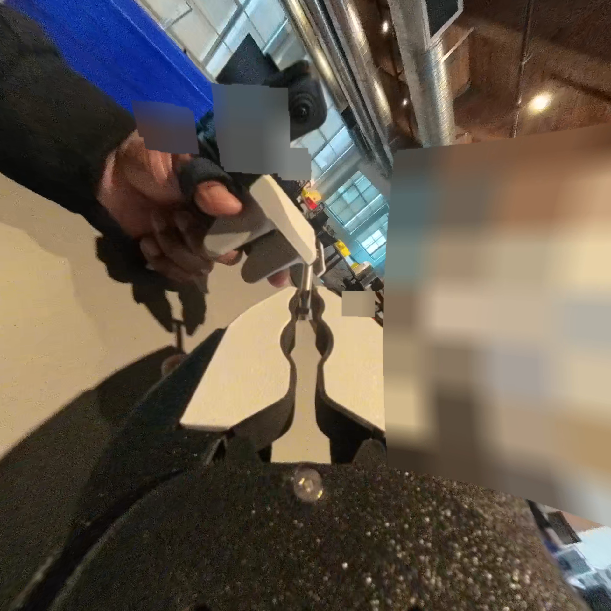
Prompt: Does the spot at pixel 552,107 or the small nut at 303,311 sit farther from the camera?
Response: spot at pixel 552,107

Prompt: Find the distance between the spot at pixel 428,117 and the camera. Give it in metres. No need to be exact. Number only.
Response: 2.9

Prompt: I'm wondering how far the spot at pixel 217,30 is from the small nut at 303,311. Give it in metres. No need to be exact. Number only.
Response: 7.1

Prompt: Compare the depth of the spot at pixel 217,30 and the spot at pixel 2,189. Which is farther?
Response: spot at pixel 217,30

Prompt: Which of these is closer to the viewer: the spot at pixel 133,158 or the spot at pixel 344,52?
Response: spot at pixel 133,158

